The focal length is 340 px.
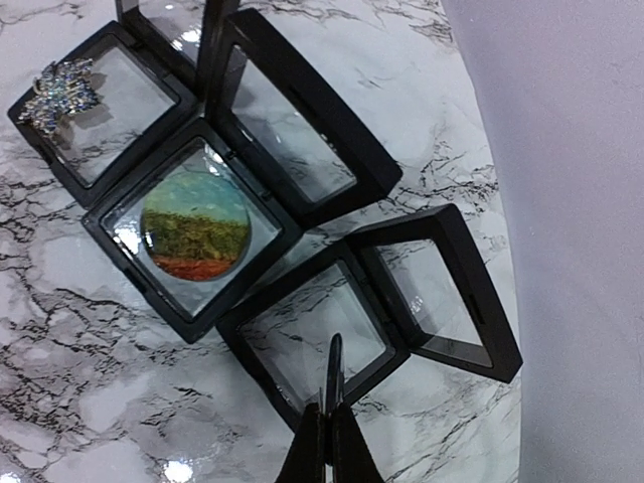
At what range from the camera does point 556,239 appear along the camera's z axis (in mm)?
229

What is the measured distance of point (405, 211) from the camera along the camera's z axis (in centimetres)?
18.0

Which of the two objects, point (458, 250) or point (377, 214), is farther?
point (377, 214)

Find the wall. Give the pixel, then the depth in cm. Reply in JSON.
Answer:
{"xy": [565, 201], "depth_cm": 22.4}

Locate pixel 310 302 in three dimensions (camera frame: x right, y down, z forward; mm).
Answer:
(-6, 28, 155)

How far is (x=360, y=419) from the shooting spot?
16.1cm

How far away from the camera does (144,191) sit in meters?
0.129

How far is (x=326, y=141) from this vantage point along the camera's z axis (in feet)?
0.302

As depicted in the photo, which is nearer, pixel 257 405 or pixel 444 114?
pixel 257 405

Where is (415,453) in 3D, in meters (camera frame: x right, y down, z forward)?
(0.054, 0.125, 0.171)

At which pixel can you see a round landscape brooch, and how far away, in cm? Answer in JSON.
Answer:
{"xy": [195, 225], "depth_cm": 12.6}

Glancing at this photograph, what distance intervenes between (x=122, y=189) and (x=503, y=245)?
8.65 inches

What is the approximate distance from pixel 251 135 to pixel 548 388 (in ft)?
0.867

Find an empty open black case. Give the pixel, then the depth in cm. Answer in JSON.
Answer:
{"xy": [320, 337], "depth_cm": 15.5}

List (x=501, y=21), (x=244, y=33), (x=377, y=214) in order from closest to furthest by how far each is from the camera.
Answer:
(x=244, y=33)
(x=377, y=214)
(x=501, y=21)

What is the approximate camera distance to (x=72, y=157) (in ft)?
0.393

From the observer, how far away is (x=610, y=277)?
0.185 m

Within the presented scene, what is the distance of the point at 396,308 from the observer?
162 mm

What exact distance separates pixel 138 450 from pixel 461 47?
31.8 cm

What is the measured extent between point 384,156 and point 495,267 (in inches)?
5.89

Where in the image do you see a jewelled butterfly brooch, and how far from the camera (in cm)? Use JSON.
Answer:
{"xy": [60, 91], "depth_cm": 11.1}
